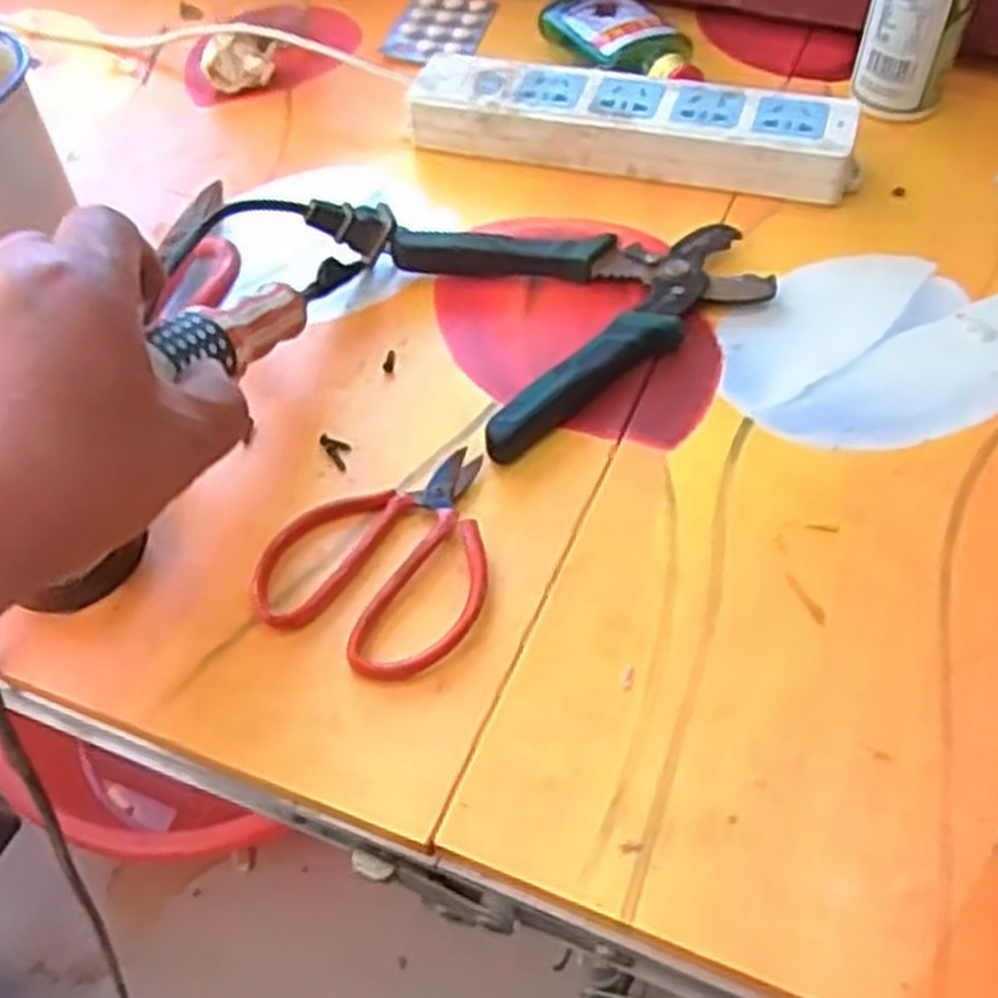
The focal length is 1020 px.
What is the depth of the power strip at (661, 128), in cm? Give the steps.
Edges: (405, 102), (854, 154)
Real size across the line of sight ≈ 23.7 cm
Size in the image = √((854 − 405)² + (154 − 102)²) = 452 px
Depth = focal length × real size / size in the image = 1020 × 23.7 / 452 = 53.5 cm
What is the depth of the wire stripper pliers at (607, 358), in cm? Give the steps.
Edges: (392, 238), (740, 238)
Real size across the line of sight ≈ 15.8 cm
Size in the image = 740 − 392 = 348 px
Depth = focal length × real size / size in the image = 1020 × 15.8 / 348 = 46.3 cm
